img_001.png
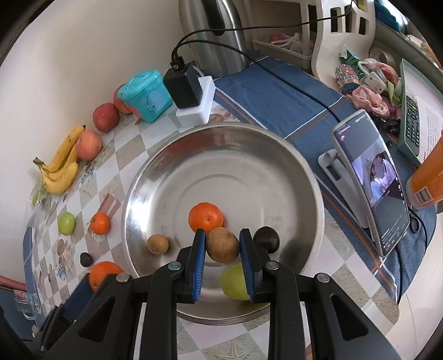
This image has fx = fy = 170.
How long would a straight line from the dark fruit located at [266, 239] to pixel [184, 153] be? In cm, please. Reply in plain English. My estimate is 15.5 centimeters.
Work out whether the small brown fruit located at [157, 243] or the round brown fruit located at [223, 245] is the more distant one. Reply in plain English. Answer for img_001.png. I think the small brown fruit.
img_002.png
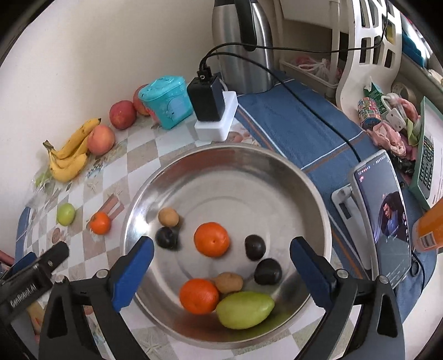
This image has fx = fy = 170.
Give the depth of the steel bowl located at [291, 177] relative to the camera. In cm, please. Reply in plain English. I'd say 18.1 centimeters.
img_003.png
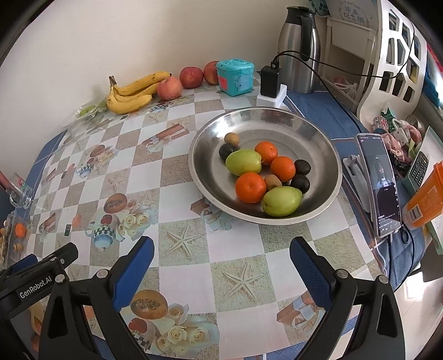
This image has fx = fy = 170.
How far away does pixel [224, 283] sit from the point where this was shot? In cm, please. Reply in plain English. Estimated at 17.4 centimeters.
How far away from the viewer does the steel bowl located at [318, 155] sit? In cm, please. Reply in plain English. Around 24.9 centimeters.
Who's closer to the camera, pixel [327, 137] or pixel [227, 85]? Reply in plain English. Pixel [327, 137] is nearer.
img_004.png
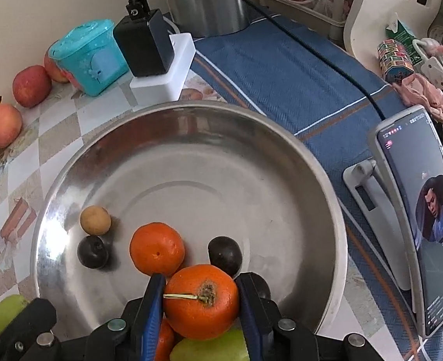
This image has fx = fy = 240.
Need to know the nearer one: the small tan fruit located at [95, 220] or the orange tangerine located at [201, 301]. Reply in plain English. It's the orange tangerine.
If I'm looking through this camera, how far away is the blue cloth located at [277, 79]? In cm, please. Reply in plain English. The depth is 24.9 centimeters.
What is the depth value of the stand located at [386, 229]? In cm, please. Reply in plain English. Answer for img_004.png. Roughly 15.6 centimeters.
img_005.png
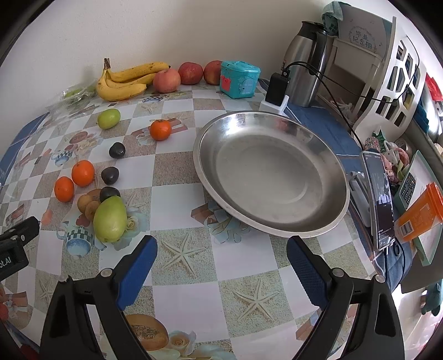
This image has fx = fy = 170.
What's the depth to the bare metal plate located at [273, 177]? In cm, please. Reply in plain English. The bare metal plate located at [273, 177] sits about 23.8 centimeters away.
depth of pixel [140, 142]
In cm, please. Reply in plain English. About 25.7 centimeters from the camera.
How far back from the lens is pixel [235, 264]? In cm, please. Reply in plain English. Depth: 16.4 centimeters.
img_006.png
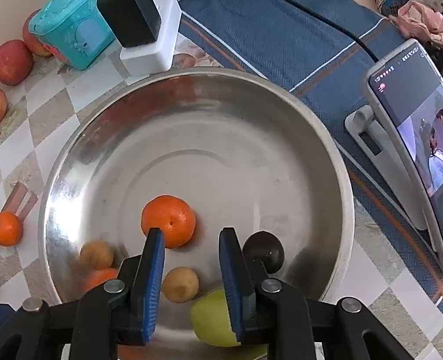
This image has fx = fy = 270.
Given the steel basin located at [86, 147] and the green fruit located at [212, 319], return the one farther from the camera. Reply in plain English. The steel basin is the more distant one.
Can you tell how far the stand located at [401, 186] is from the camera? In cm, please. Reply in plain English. Roughly 17.5 centimeters.
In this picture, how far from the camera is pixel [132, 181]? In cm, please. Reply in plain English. I'd estimate 21.8 centimeters.
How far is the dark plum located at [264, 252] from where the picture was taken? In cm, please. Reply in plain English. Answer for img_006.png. Somewhere near 16.0 centimeters.
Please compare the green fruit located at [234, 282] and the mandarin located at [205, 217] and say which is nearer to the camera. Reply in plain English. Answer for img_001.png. The closer one is the green fruit.
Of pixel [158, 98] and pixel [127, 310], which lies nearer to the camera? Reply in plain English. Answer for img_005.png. That would be pixel [127, 310].
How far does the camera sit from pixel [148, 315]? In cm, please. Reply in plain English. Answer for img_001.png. Roughly 4.6 centimeters from the viewpoint.
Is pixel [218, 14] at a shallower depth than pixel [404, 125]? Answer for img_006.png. No
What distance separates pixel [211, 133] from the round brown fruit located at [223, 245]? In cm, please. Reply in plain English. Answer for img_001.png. It comes to 15.5 centimeters.
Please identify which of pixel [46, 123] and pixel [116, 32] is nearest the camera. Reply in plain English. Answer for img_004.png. It's pixel [116, 32].
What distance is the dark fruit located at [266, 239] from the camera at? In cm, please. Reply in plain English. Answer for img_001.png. I'd say 15.5 centimeters.
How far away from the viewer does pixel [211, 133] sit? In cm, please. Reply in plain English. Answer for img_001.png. Its depth is about 21.6 centimeters.
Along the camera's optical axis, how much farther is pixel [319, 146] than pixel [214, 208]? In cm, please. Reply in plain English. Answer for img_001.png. 2.8 centimeters farther.
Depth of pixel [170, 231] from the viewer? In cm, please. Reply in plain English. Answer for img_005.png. 17.8 centimeters, roughly.
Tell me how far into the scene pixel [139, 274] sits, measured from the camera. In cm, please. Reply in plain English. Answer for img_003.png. Looks like 8.1 centimeters.
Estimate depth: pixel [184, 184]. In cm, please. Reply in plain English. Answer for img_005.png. Close to 21.6 centimeters.
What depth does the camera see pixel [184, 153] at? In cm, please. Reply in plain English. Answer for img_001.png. It's 22.9 centimeters away.
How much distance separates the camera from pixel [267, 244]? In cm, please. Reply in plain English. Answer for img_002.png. That's 17.7 centimeters.
